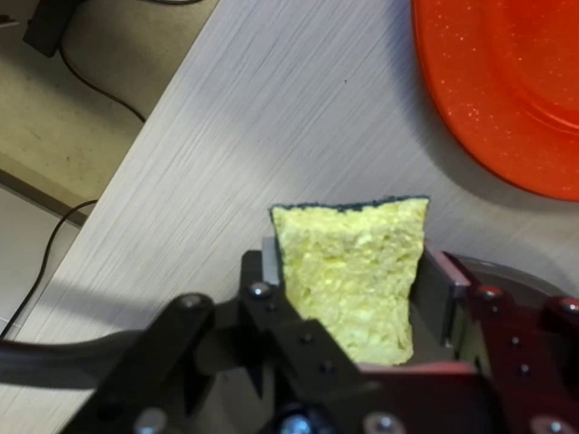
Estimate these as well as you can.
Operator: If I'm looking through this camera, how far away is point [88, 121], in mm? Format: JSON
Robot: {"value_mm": 1202}
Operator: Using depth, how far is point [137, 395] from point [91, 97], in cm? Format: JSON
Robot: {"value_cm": 125.6}
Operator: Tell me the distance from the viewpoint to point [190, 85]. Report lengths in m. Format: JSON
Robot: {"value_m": 0.240}
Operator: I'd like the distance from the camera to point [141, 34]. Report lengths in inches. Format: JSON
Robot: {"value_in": 44.0}
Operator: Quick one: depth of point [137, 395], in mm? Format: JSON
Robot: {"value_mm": 84}
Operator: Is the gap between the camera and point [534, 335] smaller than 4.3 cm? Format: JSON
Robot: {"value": false}
